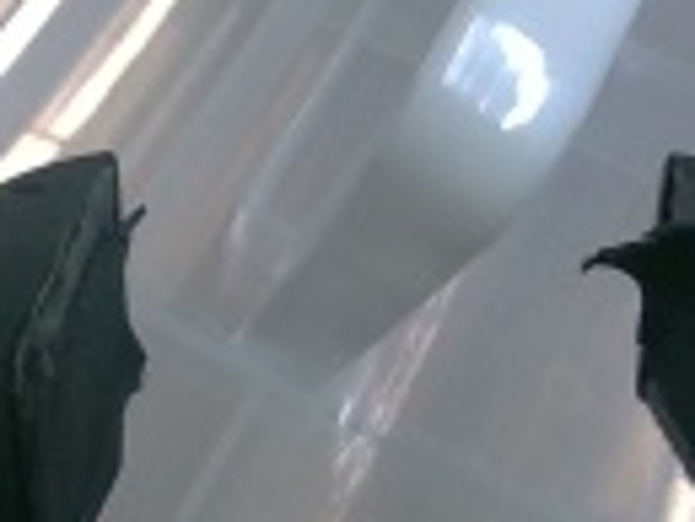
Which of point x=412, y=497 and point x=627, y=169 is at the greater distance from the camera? Point x=627, y=169
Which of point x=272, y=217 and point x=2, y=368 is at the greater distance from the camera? Point x=272, y=217
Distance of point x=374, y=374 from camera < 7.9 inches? No
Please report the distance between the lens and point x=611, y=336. 13.0 inches
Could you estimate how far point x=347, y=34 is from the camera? 14.2 inches
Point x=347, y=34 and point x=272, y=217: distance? 2.7 inches
